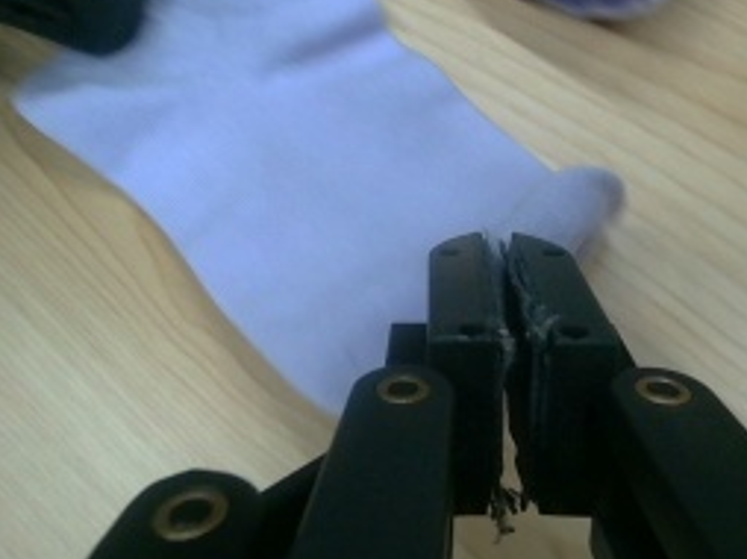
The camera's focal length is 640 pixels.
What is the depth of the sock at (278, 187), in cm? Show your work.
True span ≈ 8.0 cm
Edge pixels: (195, 270), (412, 54)
Apparent span = √((412 − 195)² + (270 − 54)²) = 306 px
Depth = focal length × true span ÷ apparent span = 640 × 8.0 ÷ 306 = 16.7 cm
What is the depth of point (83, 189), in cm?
16.8
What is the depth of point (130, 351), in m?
0.15
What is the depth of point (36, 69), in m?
0.18
